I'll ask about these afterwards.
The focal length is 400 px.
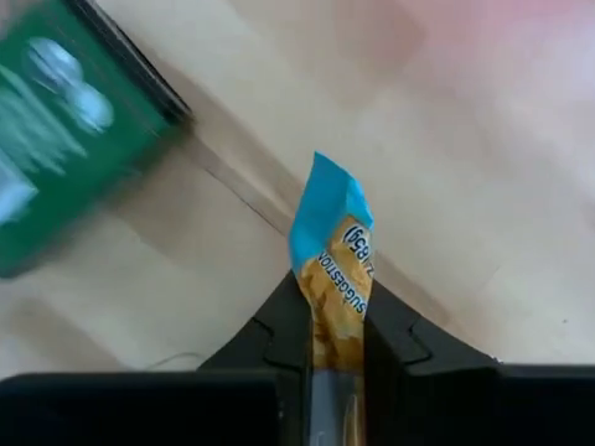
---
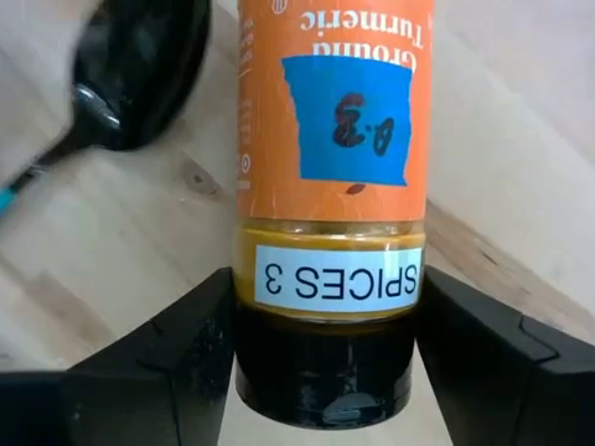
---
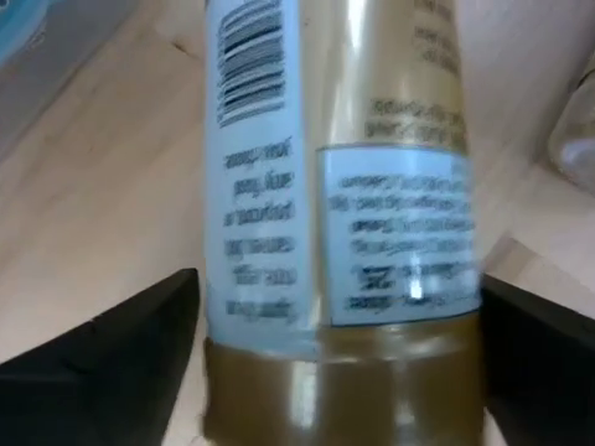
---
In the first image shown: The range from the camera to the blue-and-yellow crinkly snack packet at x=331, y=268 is 0.085 m.
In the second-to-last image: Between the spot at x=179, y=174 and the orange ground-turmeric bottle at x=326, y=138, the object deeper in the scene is the spot at x=179, y=174.
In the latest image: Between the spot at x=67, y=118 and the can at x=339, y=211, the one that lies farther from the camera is the spot at x=67, y=118.
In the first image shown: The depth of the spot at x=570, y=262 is 0.167 m.
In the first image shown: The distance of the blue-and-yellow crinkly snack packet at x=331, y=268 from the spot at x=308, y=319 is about 0.014 m.
